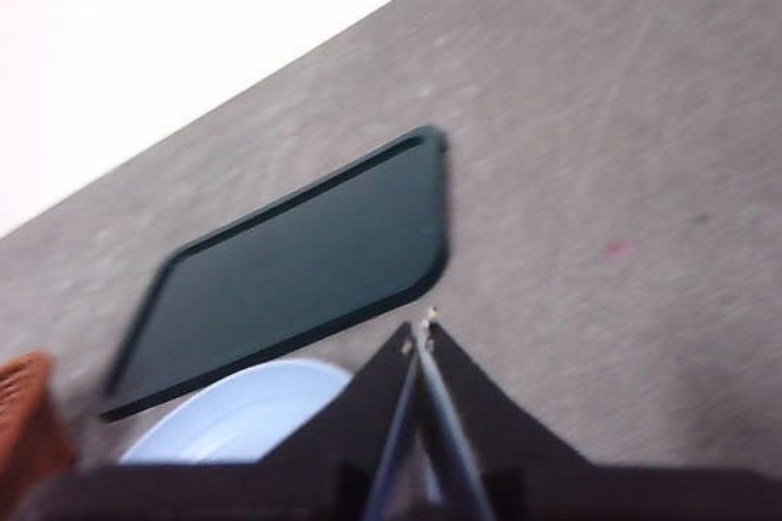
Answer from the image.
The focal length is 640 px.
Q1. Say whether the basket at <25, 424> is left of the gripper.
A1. yes

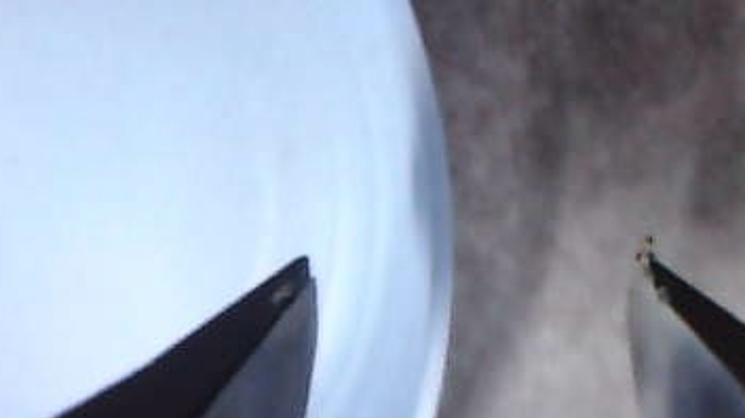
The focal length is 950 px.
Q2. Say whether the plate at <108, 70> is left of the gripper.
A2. yes

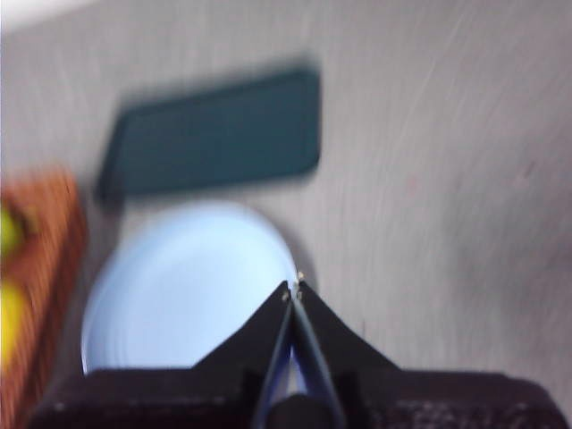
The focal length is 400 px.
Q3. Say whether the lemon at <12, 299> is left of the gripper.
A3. yes

